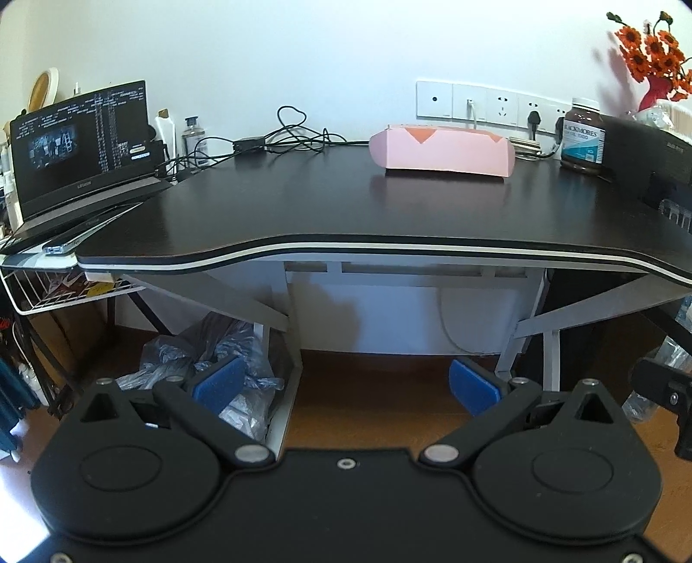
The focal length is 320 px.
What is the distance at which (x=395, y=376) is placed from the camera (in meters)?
1.067

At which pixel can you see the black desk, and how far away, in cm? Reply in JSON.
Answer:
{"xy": [346, 208], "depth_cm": 28.2}

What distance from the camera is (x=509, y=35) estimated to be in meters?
0.539

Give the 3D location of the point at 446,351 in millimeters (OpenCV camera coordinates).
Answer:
(336, 234, 1030)

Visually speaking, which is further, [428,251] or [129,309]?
[129,309]

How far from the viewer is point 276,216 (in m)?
0.265

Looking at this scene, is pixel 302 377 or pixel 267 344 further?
pixel 302 377

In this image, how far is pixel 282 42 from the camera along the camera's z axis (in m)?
0.618

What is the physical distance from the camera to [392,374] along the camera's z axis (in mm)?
1077

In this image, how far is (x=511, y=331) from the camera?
954 millimetres

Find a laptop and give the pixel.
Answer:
(81, 143)

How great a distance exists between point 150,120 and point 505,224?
0.953 metres

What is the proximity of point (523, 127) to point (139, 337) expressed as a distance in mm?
1558

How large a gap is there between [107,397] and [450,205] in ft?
0.964

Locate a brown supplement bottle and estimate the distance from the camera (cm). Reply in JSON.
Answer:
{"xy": [581, 136], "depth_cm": 47.9}

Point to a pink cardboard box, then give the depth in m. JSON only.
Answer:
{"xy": [441, 152], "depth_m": 0.395}

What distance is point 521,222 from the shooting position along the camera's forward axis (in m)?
0.254

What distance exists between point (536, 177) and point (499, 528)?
516 mm

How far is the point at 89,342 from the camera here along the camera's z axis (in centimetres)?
107.4

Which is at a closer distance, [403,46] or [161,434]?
[161,434]

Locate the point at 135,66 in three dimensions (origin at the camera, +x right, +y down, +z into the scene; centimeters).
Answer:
(-62.9, -64.1, 64.2)
